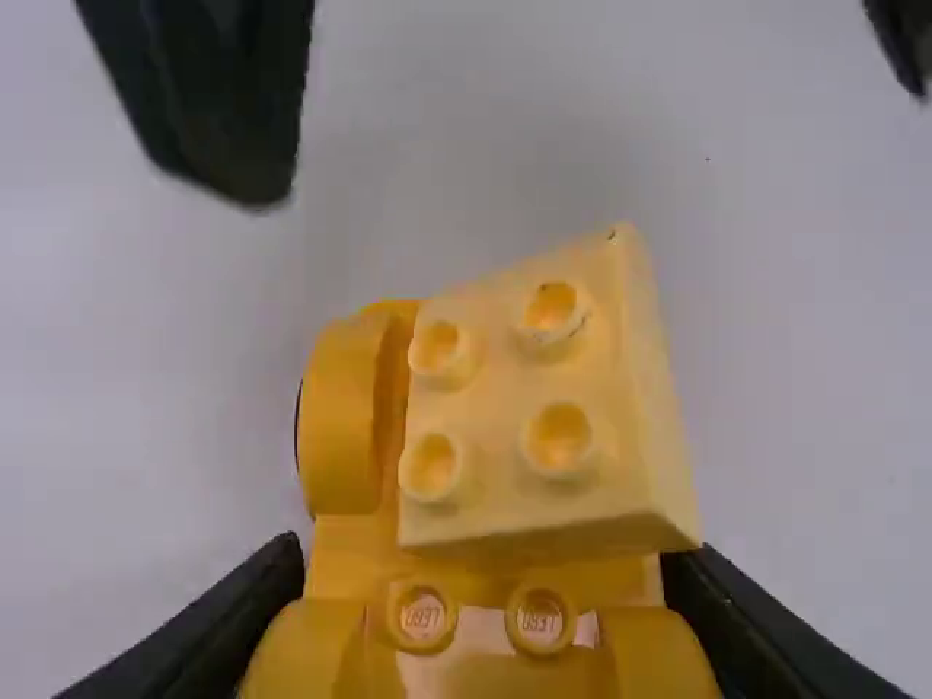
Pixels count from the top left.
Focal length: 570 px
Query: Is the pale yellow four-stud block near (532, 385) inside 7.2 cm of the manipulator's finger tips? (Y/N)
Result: Y
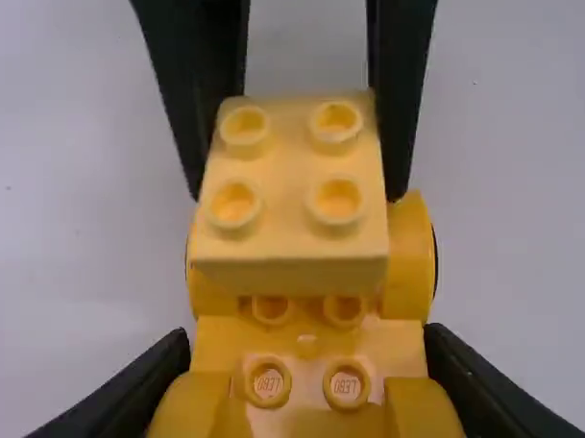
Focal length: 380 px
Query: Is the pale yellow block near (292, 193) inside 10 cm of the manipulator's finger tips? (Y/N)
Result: Y
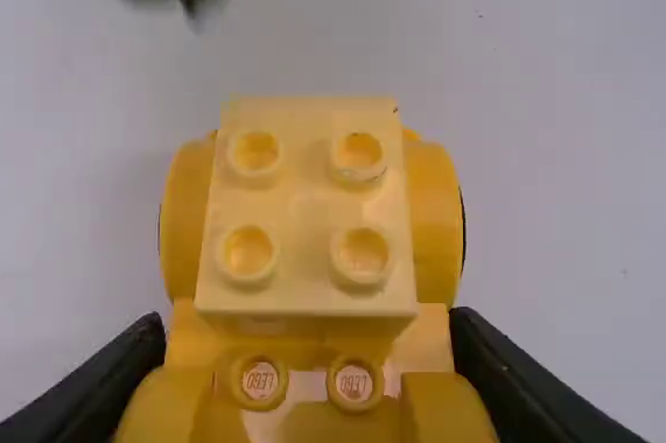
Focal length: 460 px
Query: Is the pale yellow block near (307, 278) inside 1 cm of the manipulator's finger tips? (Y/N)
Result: N
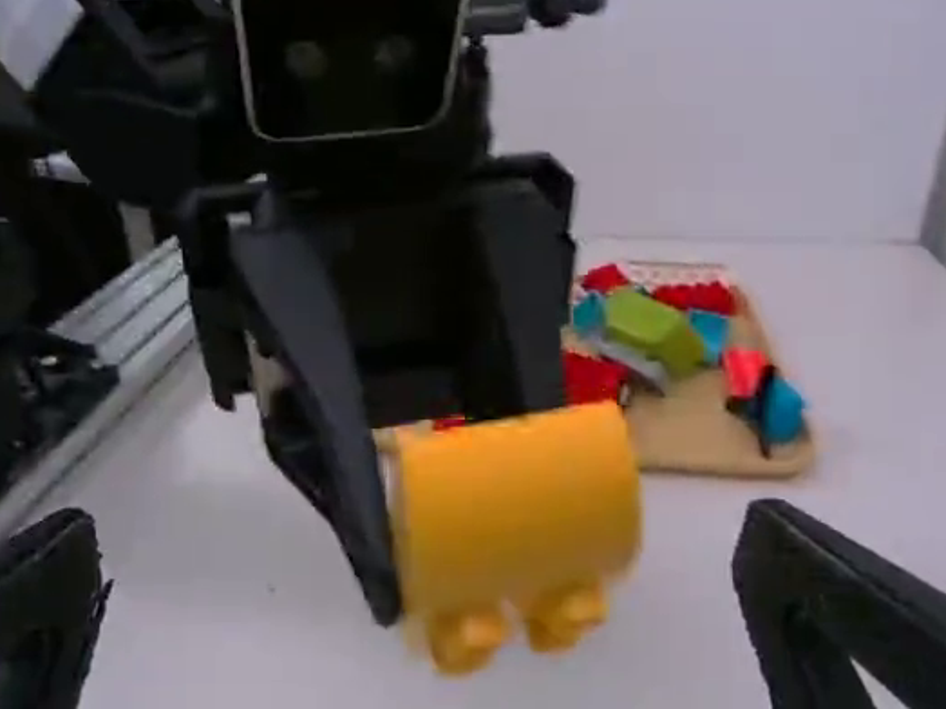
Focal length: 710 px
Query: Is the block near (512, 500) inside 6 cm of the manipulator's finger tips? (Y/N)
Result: Y
